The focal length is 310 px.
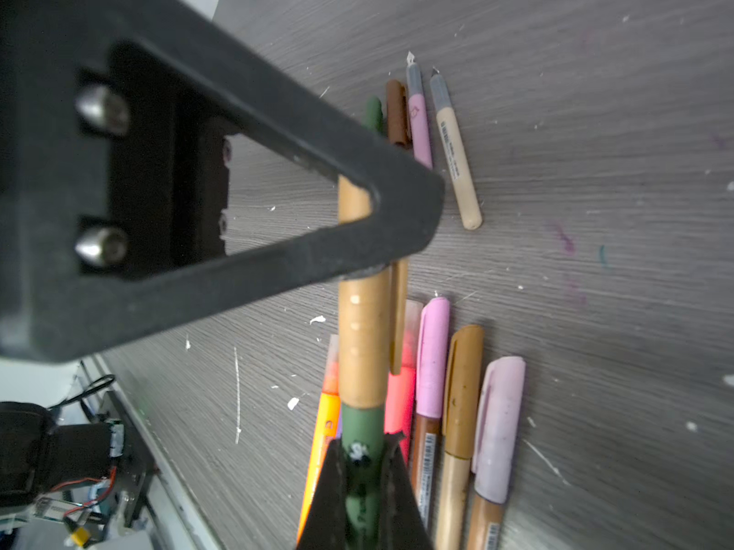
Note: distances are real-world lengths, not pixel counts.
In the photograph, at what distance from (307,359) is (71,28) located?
209 mm

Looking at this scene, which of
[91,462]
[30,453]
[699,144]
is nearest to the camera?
[699,144]

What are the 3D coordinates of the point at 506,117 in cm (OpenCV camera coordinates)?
(8.2, -8.7, 18.4)

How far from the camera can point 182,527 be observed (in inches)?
10.67

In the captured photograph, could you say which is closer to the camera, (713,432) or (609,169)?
(713,432)

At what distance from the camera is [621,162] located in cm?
14.3

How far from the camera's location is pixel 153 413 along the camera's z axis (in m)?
0.361

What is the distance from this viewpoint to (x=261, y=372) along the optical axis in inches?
10.23

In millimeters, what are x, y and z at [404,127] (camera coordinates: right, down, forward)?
(27, -99, 224)

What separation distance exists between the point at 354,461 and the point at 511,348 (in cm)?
10.4

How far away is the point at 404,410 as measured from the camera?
164mm

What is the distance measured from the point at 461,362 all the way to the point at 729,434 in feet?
0.296

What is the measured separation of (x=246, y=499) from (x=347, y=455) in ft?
0.692

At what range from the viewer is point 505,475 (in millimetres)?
130

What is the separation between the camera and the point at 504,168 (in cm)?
17.6

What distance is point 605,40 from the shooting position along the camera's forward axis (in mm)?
161

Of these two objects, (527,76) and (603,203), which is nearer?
(603,203)
